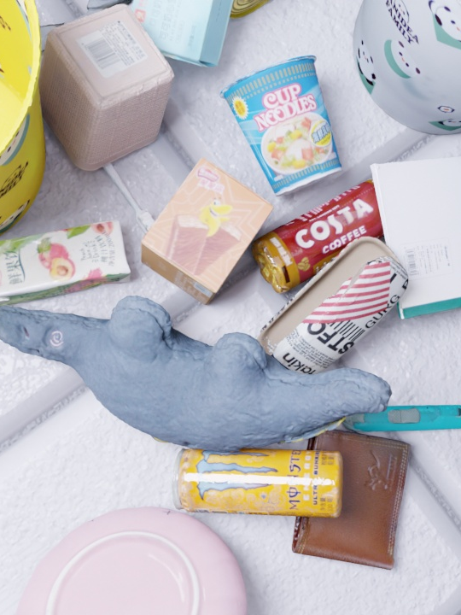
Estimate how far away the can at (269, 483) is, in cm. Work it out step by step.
Endpoints: (175, 478), (342, 485)
True size ≈ 14.8 cm
Size in pixels = √((342 - 175)² + (485 - 478)²) = 167 px
Focal length ≈ 780 px
Depth = focal length · true size / size in pixels = 780 · 14.8 / 167 = 69.1 cm
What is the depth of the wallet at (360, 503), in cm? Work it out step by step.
Endpoints: (362, 433), (341, 560)
True size ≈ 12.3 cm
Size in pixels = √((362 - 341)² + (560 - 433)²) = 129 px
Depth = focal length · true size / size in pixels = 780 · 12.3 / 129 = 74.4 cm
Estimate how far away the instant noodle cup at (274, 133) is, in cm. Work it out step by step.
Endpoints: (265, 68), (313, 182)
True size ≈ 11.7 cm
Size in pixels = √((313 - 265)² + (182 - 68)²) = 124 px
Depth = focal length · true size / size in pixels = 780 · 11.7 / 124 = 73.6 cm
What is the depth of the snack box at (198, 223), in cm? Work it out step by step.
Endpoints: (237, 180), (169, 280)
True size ≈ 11.0 cm
Size in pixels = √((237 - 169)² + (280 - 180)²) = 121 px
Depth = focal length · true size / size in pixels = 780 · 11.0 / 121 = 70.9 cm
